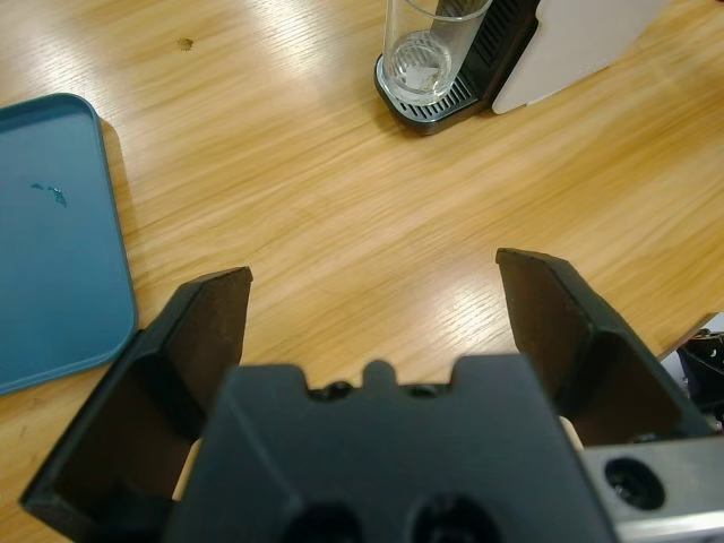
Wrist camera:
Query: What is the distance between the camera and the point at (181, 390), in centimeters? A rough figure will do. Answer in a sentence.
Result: The depth of the point at (181, 390) is 8 cm.
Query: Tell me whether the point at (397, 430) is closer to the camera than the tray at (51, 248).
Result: yes
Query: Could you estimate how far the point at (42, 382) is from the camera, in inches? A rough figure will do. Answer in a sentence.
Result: From the viewpoint of this photo, the point at (42, 382) is 10 in away.
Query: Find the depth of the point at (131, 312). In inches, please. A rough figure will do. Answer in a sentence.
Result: In camera coordinates, the point at (131, 312) has a depth of 10 in.
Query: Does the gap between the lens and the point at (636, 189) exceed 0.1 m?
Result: yes
